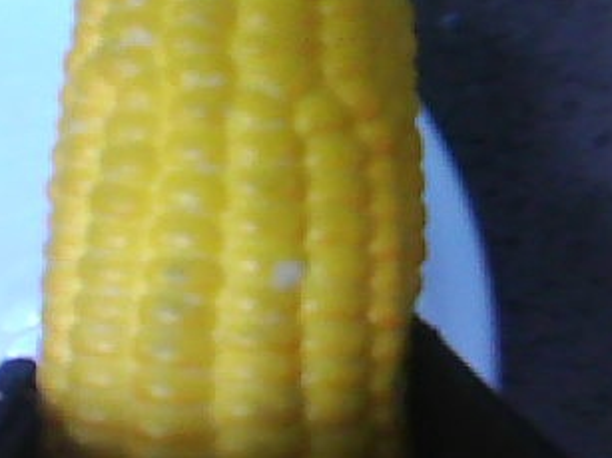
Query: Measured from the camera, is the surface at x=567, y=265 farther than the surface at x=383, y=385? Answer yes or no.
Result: Yes.
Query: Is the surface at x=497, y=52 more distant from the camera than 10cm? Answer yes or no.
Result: Yes.
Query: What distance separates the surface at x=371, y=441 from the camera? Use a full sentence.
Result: The picture puts the surface at x=371, y=441 at a depth of 10.0cm.
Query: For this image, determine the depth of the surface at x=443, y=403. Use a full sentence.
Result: The surface at x=443, y=403 has a depth from the camera of 10.2cm.
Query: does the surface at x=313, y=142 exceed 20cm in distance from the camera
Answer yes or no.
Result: No.
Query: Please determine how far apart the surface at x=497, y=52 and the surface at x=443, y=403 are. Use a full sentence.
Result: Going straight from the surface at x=497, y=52 to the surface at x=443, y=403 covers 12.2cm.
